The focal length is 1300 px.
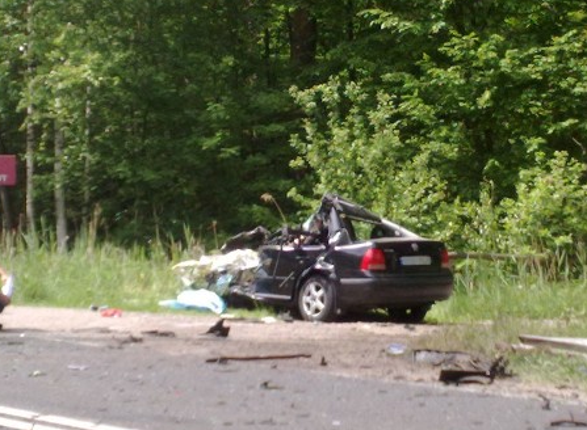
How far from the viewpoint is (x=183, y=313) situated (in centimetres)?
1713

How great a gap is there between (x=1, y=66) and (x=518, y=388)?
2446 centimetres

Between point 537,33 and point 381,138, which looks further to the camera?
point 537,33

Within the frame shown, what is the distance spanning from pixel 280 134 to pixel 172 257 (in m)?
9.64

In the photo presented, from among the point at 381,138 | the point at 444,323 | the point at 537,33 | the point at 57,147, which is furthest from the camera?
the point at 57,147

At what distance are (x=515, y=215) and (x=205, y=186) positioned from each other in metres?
12.0

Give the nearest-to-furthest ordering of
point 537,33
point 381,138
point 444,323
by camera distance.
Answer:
1. point 444,323
2. point 381,138
3. point 537,33

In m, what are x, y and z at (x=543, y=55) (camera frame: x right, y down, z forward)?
(5.18, -3.32, 26.87)

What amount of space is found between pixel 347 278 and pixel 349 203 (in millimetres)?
1557

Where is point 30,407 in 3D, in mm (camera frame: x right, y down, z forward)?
(-1841, 1350, 9182)

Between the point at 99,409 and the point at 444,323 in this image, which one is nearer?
the point at 99,409

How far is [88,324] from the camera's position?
15.4 meters

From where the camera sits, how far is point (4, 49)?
32205mm

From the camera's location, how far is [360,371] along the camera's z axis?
36.2 feet

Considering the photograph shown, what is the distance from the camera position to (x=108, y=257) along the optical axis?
72.0 ft

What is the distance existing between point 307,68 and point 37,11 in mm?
6691

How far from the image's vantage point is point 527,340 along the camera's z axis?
470 inches

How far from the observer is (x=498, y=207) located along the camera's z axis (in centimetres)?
2333

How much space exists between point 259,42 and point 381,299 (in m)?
18.4

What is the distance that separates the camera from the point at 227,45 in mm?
33159

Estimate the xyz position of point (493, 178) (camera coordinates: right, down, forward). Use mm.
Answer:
(4263, -772, 27632)

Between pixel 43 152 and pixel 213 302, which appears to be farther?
pixel 43 152

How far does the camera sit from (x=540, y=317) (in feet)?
49.4
